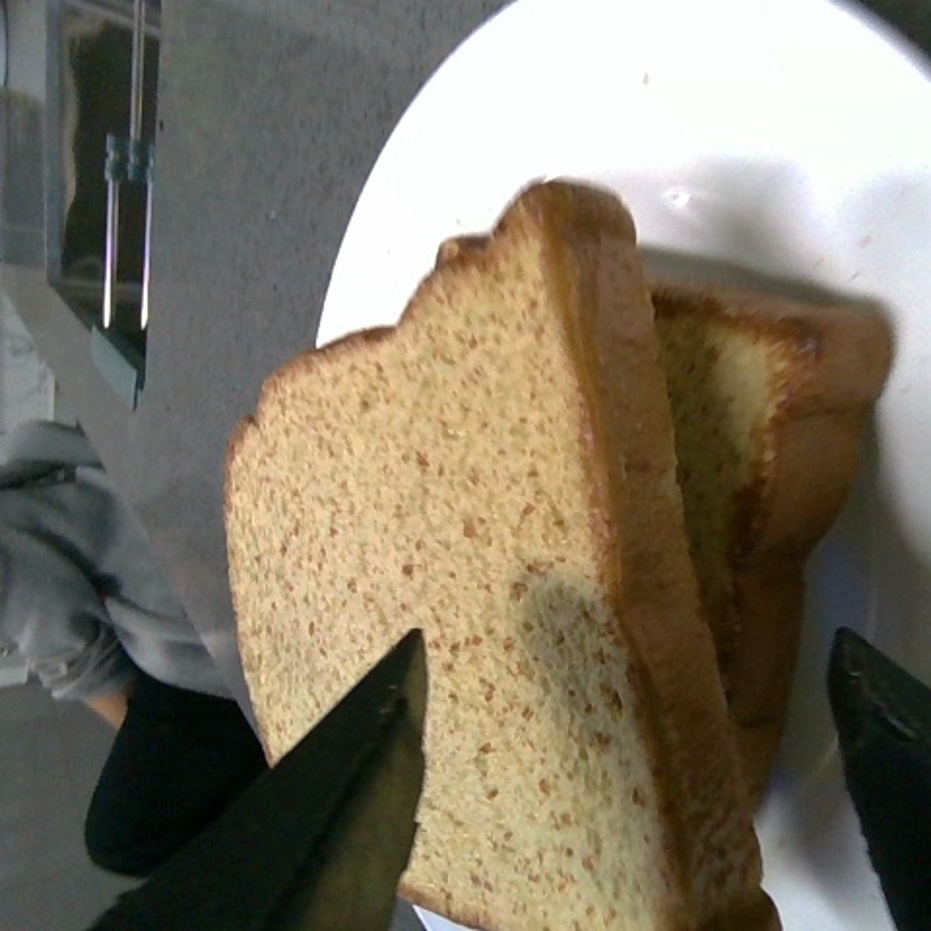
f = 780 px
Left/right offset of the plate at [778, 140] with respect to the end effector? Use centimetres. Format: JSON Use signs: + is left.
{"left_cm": -2.7}
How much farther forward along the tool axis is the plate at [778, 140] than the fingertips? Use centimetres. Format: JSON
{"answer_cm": 5.3}
